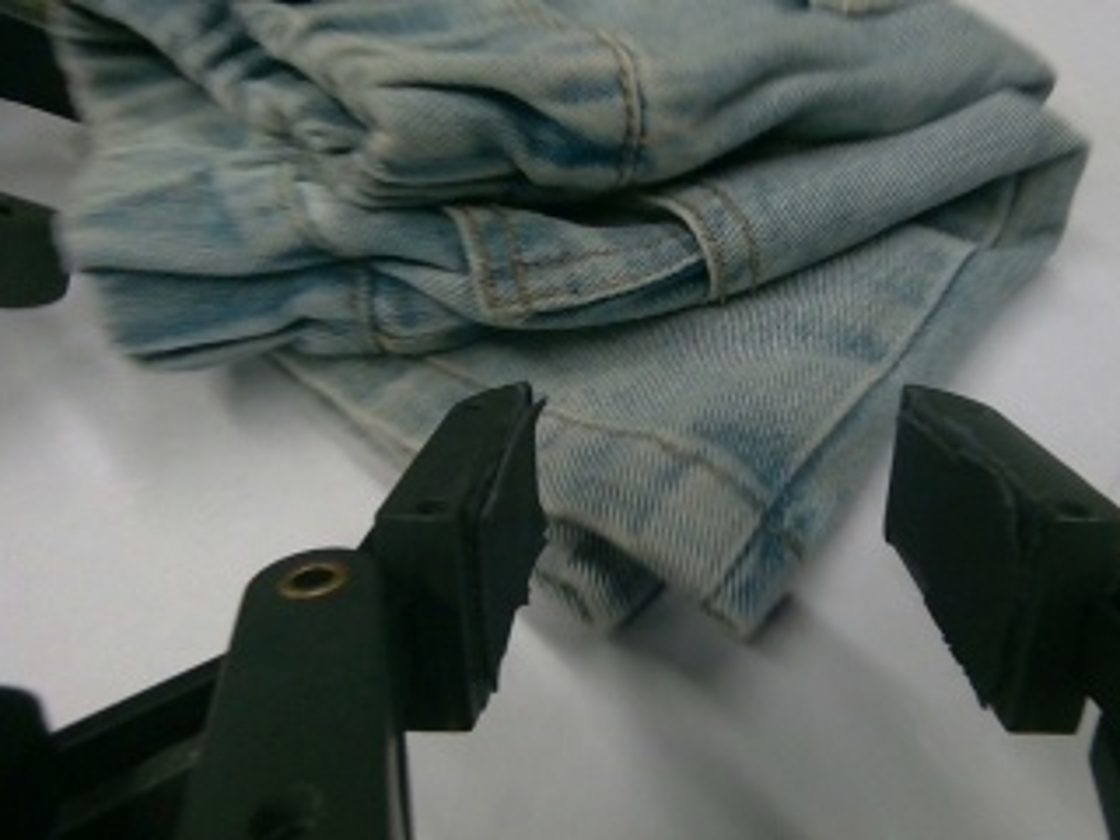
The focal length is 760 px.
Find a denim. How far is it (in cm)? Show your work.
Location: (694, 211)
Edge pixels: (110, 316), (988, 316)
Size in the image = 988 − 110 = 878 px
Actual size ≈ 15.8 cm
Depth = focal length × actual size / size in the image = 760 × 15.8 / 878 = 13.7 cm
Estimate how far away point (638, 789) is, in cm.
10.7
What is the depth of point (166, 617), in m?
0.13
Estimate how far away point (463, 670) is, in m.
0.07
